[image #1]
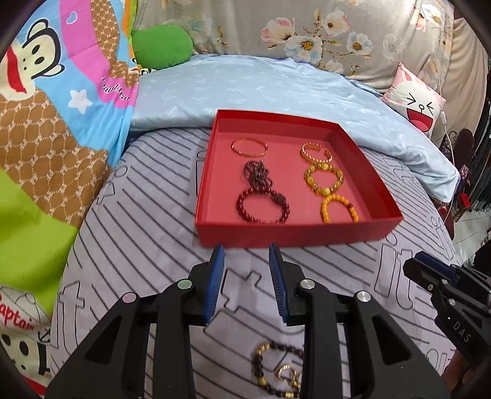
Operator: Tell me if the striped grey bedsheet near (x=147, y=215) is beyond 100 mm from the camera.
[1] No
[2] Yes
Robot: [2]
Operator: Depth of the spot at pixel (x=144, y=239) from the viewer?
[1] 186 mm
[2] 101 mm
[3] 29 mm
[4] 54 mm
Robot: [1]
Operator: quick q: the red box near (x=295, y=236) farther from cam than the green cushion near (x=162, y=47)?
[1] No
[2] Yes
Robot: [1]
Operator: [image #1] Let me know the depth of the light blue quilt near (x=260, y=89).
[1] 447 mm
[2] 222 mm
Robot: [1]
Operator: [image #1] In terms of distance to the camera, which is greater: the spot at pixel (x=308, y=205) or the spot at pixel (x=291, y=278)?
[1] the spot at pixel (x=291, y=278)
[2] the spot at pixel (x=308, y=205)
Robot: [2]
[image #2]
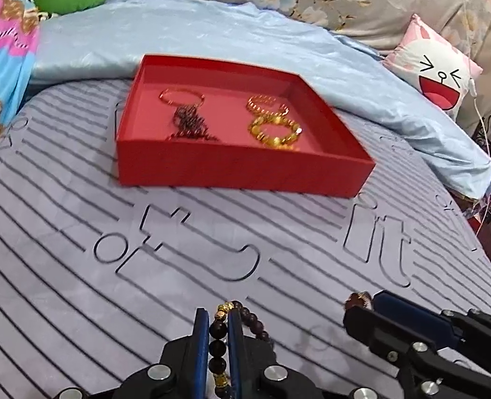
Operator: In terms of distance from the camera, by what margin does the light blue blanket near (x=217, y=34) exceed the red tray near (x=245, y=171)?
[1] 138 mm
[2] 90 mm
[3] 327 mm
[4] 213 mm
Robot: [3]
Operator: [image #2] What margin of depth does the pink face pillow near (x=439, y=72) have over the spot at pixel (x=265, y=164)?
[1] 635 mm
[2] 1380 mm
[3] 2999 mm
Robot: [1]
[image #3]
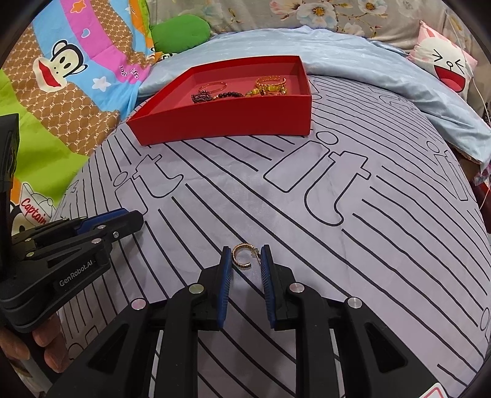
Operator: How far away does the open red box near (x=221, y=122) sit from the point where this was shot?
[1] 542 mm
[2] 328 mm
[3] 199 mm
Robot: [3]
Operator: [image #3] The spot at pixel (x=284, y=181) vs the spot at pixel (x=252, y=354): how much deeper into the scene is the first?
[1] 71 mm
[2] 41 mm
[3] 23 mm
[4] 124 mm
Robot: [1]
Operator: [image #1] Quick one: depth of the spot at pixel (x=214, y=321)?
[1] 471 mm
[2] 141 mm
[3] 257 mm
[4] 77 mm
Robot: [2]
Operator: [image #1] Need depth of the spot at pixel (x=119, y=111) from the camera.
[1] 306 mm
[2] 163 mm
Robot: [1]
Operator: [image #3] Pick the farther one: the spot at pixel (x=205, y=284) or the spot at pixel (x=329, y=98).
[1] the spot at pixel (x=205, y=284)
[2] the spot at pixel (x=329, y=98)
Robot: [2]
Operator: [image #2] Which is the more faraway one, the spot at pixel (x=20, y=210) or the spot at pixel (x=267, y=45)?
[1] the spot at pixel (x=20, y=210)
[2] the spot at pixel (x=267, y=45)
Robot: [2]
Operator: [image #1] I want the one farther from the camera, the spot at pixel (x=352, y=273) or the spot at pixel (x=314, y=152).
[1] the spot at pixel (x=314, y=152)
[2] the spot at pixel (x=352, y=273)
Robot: [1]
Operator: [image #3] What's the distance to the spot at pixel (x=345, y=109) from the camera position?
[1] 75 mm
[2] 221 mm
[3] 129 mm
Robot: [2]
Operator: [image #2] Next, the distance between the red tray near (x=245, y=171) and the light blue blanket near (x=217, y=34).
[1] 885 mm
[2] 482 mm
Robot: [2]
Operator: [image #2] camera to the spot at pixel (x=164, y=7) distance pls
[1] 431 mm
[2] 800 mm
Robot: [2]
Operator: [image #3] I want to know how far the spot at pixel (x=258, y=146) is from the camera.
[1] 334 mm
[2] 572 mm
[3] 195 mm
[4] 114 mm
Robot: [3]
